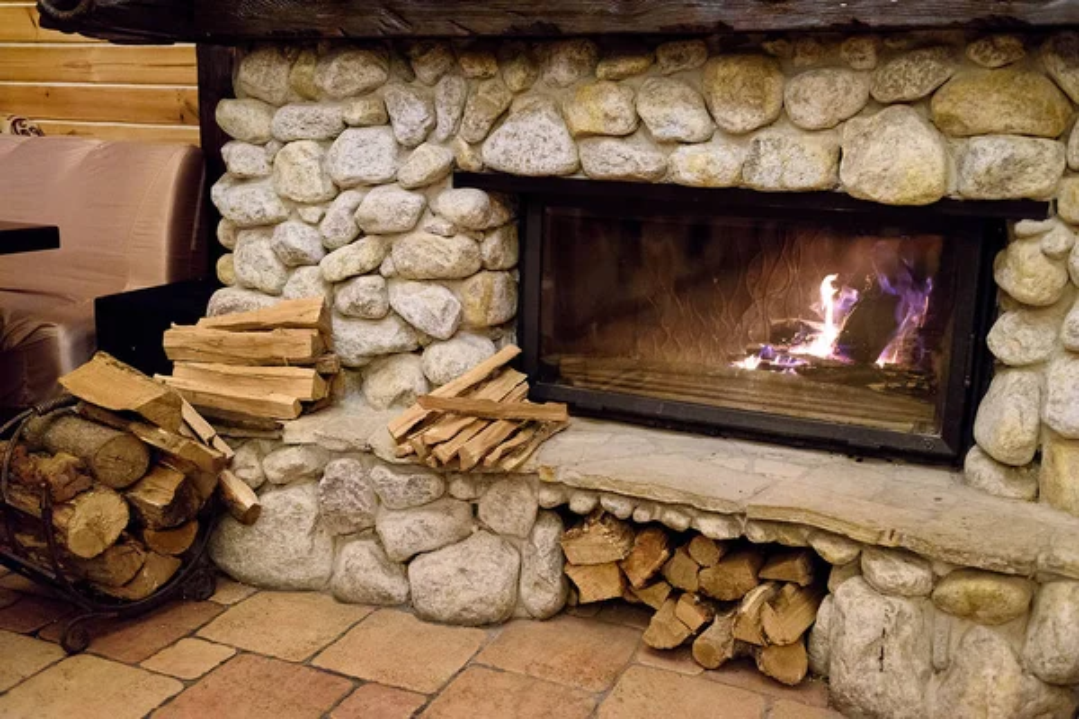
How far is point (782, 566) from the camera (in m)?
2.252
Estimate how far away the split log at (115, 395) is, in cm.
237.3
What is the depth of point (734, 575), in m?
2.301
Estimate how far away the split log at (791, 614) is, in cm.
221.7
